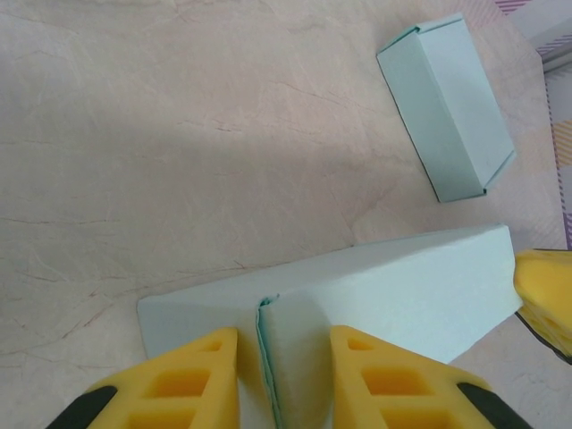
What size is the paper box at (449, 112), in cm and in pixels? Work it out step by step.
True span ≈ 15.2 cm
Opposite edges: (415, 26), (482, 194)
Apparent span = sqrt((482 - 415)^2 + (194 - 26)^2) = 181 px
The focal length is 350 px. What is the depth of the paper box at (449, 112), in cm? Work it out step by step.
Distance from the camera = focal length * true span / apparent span = 350 * 15.2 / 181 = 29.4 cm
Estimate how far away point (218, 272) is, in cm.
18.7
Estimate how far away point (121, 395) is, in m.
0.060
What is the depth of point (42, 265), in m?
0.142
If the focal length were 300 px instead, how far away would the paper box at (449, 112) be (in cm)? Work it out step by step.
Distance from the camera = focal length * true span / apparent span = 300 * 15.2 / 181 = 25.2 cm
